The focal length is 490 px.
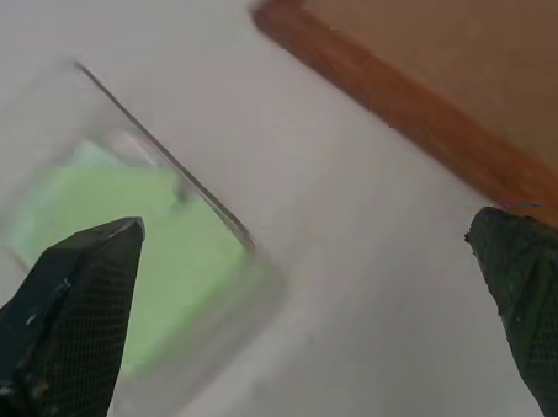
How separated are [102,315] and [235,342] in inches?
5.80

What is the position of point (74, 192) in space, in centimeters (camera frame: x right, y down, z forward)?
(-10.4, -0.8, 24.4)

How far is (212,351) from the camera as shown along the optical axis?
0.22m

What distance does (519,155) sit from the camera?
0.21 metres

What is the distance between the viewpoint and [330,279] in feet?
0.72

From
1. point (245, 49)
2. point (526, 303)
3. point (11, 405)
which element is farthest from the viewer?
point (245, 49)

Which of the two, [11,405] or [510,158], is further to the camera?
[510,158]

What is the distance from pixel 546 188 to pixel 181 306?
0.529ft

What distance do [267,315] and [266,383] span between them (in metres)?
0.03

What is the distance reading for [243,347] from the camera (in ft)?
0.71

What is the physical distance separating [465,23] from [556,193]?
0.09 metres

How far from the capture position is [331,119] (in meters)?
0.25

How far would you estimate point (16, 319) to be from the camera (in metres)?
0.06

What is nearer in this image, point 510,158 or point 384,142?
point 510,158

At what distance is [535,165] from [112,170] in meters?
0.19

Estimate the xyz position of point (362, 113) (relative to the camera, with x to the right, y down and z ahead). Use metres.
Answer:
(0.043, -0.048, 0.246)

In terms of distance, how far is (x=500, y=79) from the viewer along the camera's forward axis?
0.711 feet

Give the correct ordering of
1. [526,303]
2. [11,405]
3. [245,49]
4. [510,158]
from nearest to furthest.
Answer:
[11,405] → [526,303] → [510,158] → [245,49]

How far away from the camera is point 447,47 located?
0.754 ft

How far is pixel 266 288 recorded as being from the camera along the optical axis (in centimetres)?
22.5

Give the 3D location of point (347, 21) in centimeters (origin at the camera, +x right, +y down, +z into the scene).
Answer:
(3.7, -9.9, 25.3)

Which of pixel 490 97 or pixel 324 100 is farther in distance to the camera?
pixel 324 100
